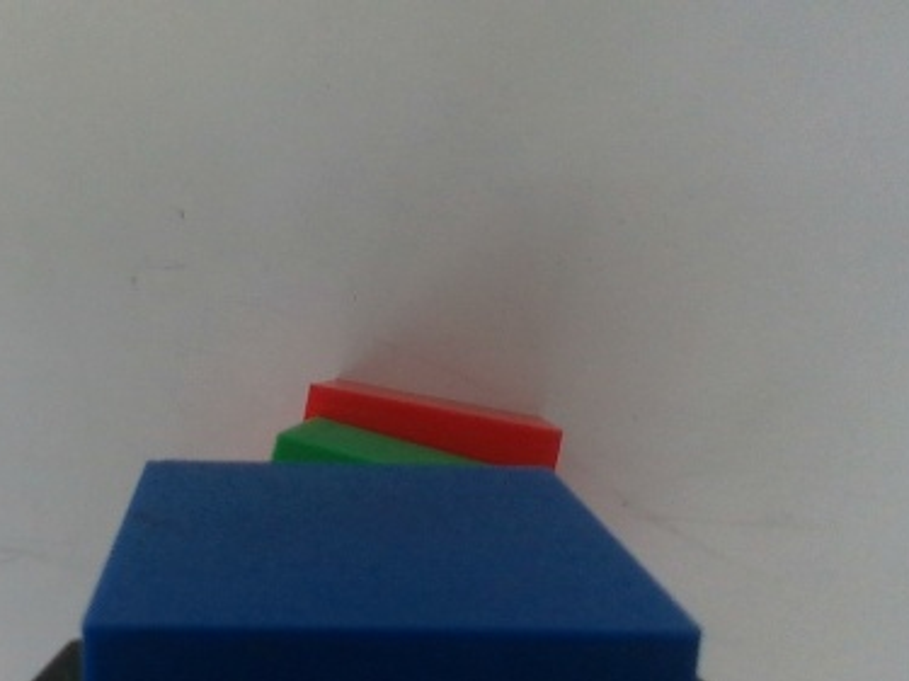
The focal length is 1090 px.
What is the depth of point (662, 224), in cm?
25.6
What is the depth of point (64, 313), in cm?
26.9
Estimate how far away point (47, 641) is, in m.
0.275
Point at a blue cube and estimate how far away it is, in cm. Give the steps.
Position in the image: (389, 650)
Edge pixels: (83, 667), (694, 667)
Apparent size = 694 - 83 = 611 px
Physical size ≈ 5.8 cm
Depth = focal length · physical size / apparent size = 1090 · 5.8 / 611 = 10.3 cm
